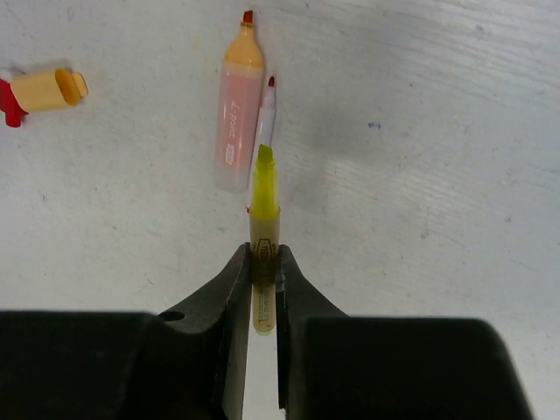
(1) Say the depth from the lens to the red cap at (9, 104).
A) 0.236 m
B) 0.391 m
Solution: A)
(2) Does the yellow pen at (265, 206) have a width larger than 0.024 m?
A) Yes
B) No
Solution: B)
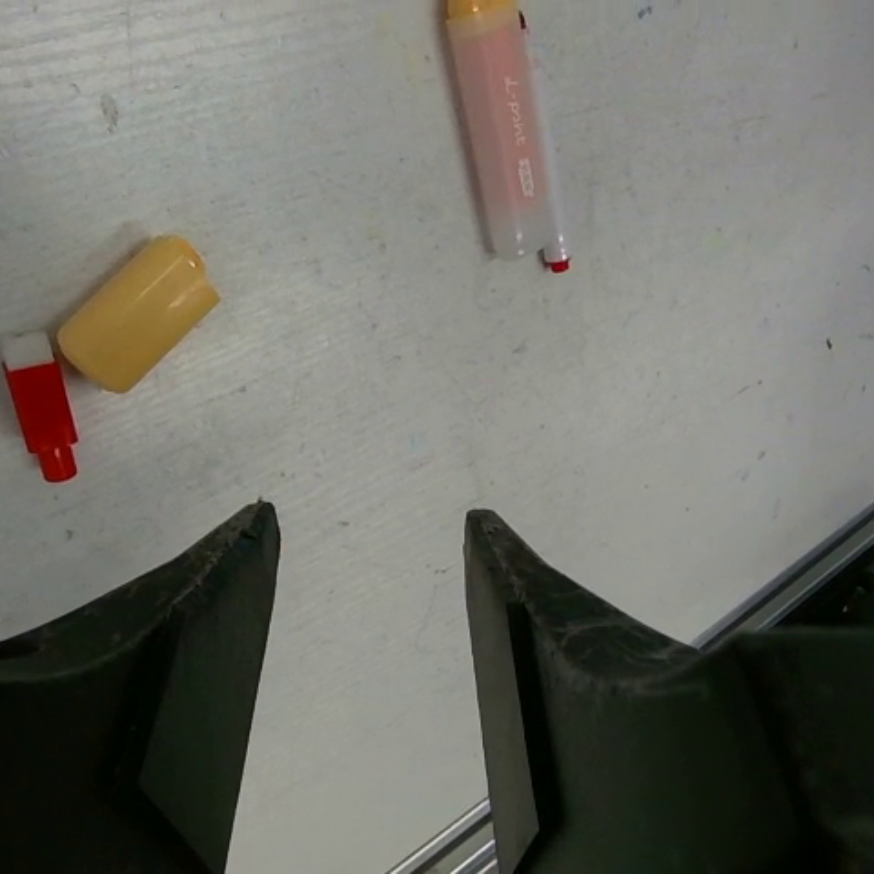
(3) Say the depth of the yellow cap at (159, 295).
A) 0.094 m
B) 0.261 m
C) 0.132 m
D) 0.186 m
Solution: D)
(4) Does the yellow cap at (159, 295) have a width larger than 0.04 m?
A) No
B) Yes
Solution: A)
